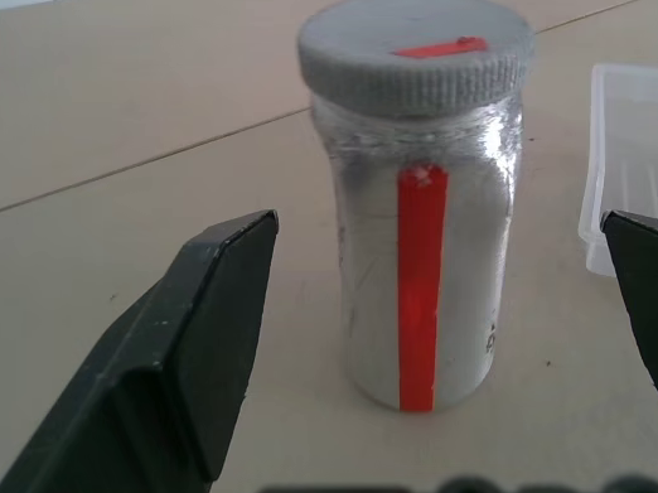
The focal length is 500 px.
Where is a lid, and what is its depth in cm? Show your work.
Position in the image: (398, 52)
Edge pixels: (299, 53), (531, 53)
Size in the image = 531 - 299 = 232 px
Actual size ≈ 4.4 cm
Distance from the camera = focal length * actual size / size in the image = 500 * 4.4 / 232 = 9.5 cm
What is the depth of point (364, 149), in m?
0.095
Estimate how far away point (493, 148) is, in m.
0.099
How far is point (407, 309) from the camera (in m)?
0.120
